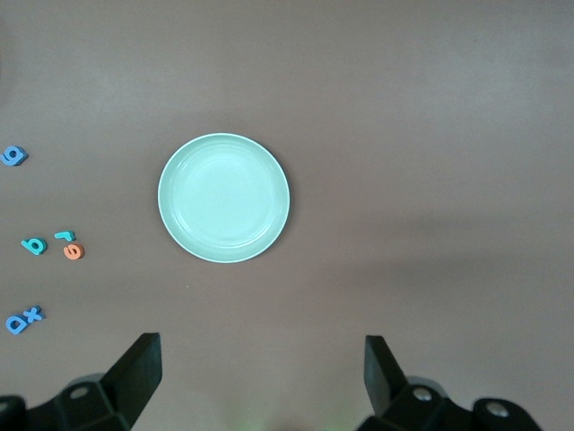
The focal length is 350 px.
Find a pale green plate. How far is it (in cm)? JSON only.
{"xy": [225, 198], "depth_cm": 54.4}
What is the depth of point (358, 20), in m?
0.50
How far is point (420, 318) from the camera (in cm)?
59.7
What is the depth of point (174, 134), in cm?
52.9
